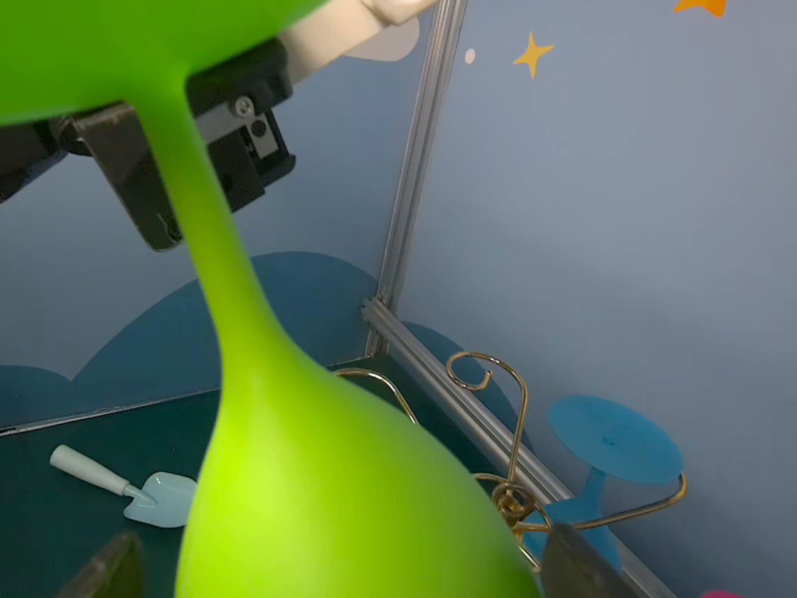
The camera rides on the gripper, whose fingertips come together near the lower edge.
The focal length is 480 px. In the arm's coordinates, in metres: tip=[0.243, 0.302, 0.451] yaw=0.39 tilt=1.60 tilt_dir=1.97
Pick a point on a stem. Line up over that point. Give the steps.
Stem: at (208, 221)
Going straight down, the gripper lands at: (327, 553)
Gap right in the image ≈ -0.030 m
Gap up in the image ≈ 0.013 m
Image right, in the arm's axes = (cos(yaw), sin(yaw)) = (cos(0.39), sin(0.39)) = (0.925, 0.380)
Image up, in the arm's axes = (-sin(yaw), cos(yaw)) = (-0.380, 0.925)
Move = gap right × image right + gap up × image up = -0.030 × (0.925, 0.380) + 0.013 × (-0.380, 0.925) = (-0.033, 0.001) m
Target = tip + move = (0.243, 0.302) + (-0.033, 0.001) = (0.210, 0.303) m
Length of the move = √((-0.033)² + 0.001²) = 0.033 m
Lined up to begin with (within 0.02 m)? 0.033 ≥ 0.02, so no
